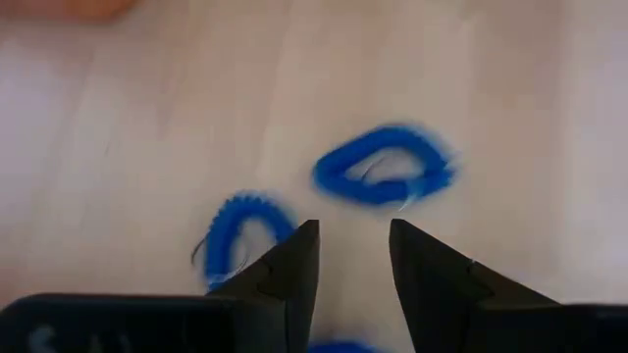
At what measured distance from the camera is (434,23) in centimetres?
16.5

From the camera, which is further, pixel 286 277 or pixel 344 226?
pixel 344 226

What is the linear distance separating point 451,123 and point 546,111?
50 millimetres

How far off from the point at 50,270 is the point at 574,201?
9.42 inches

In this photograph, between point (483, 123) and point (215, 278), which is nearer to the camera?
point (215, 278)

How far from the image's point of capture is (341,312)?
136 millimetres

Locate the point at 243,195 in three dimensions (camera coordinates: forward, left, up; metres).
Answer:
(0.145, 0.033, -0.007)

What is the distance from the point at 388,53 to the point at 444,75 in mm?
31

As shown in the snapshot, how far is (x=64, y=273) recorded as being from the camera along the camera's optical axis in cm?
13.6

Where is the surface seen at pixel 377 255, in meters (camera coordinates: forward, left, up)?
(0.142, -0.027, -0.033)

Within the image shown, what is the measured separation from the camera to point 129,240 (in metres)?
0.14

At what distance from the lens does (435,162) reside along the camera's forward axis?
14.6 cm

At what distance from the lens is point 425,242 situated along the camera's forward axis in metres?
0.09

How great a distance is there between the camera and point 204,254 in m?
0.14

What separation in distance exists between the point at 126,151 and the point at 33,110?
0.05m

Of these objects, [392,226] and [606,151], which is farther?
[606,151]

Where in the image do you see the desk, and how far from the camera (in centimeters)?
(510, 109), 15.8 centimeters

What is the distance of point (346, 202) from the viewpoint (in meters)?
0.15
